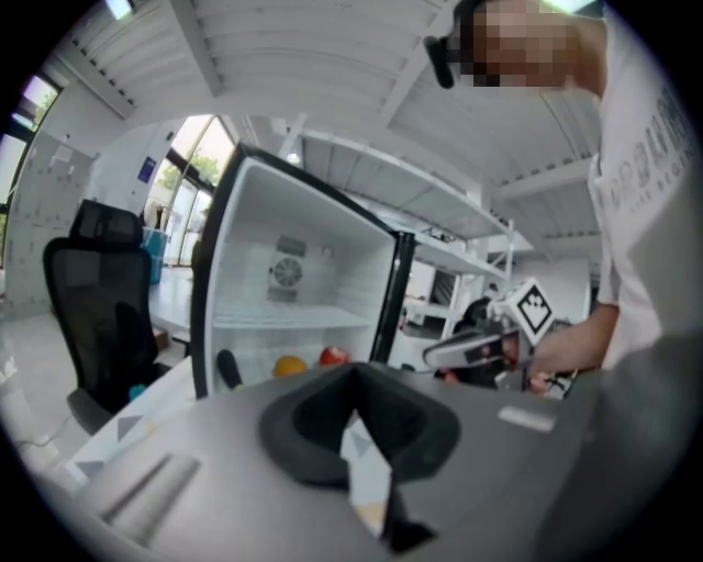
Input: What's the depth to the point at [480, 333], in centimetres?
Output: approximately 20.3 centimetres
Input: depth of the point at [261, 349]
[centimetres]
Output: approximately 43.1 centimetres
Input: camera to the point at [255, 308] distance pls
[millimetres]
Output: approximately 311 millimetres
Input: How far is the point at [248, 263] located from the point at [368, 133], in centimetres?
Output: approximately 198.0 centimetres
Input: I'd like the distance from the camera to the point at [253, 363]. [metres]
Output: approximately 0.363 metres
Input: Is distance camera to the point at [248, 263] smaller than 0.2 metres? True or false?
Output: false
